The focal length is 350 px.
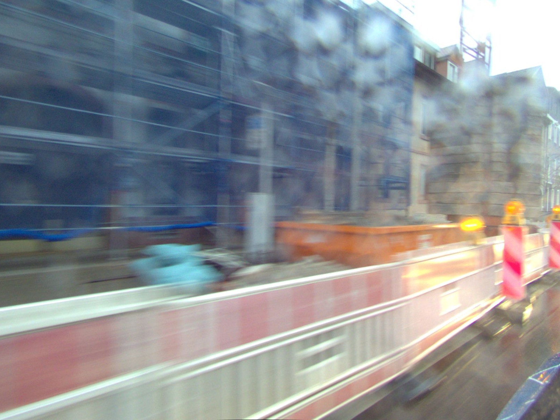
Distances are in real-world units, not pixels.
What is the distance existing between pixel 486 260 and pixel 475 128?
7.14m

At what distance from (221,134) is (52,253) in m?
4.68

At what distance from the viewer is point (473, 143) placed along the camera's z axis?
34.8 feet

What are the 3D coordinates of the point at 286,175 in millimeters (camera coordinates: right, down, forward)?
(228, -1220, 12622)

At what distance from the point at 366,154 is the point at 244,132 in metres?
8.63

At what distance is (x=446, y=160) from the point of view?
1120 centimetres

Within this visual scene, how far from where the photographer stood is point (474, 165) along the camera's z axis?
10.6 m

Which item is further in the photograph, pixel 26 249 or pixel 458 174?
pixel 458 174

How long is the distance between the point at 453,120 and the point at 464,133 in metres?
0.54

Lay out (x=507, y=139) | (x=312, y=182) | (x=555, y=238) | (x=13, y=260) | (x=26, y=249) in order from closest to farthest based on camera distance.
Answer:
(x=13, y=260) → (x=26, y=249) → (x=555, y=238) → (x=507, y=139) → (x=312, y=182)

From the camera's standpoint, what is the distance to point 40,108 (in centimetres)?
748

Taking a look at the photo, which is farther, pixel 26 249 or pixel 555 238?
pixel 555 238

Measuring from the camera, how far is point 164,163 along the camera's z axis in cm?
759

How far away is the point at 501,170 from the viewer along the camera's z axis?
34.1 feet

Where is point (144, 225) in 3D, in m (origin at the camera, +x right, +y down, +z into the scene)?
(-2.94, 0.32, 7.35)

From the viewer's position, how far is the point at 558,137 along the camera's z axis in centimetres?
4519

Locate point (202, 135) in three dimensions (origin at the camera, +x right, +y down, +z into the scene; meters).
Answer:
(-2.30, -2.10, 10.10)

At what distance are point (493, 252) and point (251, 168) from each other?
7497 mm

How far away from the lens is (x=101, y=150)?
24.1 feet

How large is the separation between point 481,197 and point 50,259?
11.3 metres

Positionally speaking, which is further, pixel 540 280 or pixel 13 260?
pixel 540 280

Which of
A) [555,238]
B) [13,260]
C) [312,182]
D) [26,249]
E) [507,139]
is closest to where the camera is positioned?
[13,260]

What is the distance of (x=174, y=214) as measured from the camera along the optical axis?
9616 millimetres
